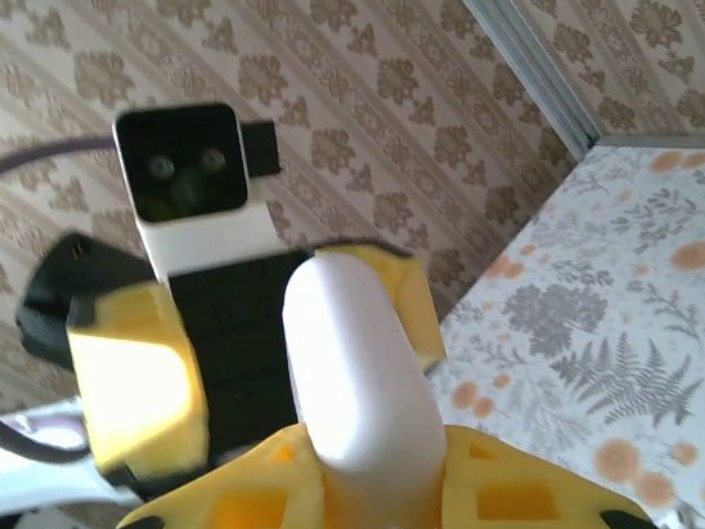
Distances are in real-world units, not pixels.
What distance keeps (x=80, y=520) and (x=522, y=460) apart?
2.665 ft

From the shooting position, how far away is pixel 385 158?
2.505ft

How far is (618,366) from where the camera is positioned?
503 mm

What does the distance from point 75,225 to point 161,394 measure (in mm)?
632

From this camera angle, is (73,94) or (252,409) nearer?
(252,409)

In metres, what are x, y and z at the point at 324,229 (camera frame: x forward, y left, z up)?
(0.763, 0.041, 0.052)

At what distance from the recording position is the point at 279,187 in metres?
0.728

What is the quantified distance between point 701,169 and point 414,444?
26.64 inches

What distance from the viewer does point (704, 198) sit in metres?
0.558

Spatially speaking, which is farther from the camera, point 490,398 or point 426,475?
point 490,398

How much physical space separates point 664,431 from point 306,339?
45.8 cm

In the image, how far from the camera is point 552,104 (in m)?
0.808

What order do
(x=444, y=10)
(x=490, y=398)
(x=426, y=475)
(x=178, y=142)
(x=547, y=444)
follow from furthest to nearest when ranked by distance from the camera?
(x=444, y=10) → (x=490, y=398) → (x=547, y=444) → (x=178, y=142) → (x=426, y=475)

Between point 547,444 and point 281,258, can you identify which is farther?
point 547,444

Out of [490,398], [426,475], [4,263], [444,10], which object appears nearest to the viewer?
[426,475]

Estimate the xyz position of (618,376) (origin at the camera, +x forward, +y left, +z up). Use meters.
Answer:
(0.495, -0.270, -0.114)

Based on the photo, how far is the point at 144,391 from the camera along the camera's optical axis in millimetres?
118

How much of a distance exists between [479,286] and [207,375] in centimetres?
63.4

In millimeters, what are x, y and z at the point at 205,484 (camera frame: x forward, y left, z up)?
(73, 21, -32)

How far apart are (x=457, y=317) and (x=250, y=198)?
23.64 inches

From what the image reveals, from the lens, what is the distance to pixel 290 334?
9.9 cm

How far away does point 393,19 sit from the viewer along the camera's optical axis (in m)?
0.717

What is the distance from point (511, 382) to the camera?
59.3cm
